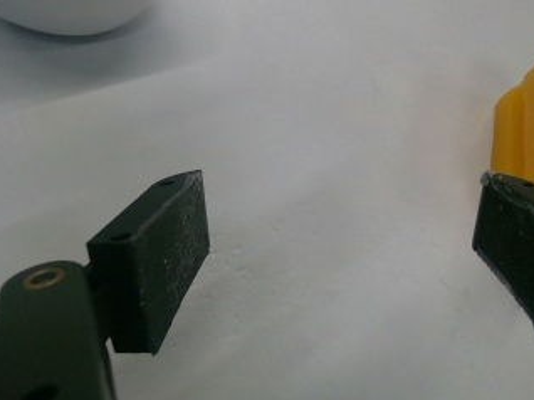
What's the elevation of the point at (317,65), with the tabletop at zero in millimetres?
Relative to the tabletop, the height of the point at (317,65) is 0 mm.
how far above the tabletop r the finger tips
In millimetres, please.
The tool tip's height over the tabletop is 57 mm.
